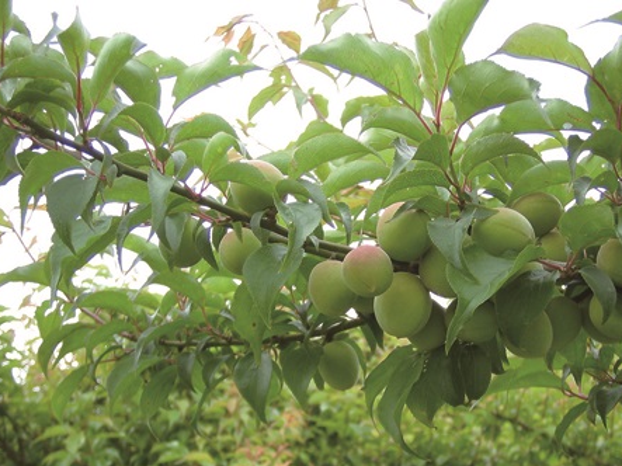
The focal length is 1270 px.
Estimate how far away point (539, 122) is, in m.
0.827
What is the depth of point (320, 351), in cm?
98.3
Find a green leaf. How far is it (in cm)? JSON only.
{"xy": [371, 65], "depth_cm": 80.8}
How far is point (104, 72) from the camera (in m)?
0.789
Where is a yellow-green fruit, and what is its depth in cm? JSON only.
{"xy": [403, 306], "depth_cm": 81.2}
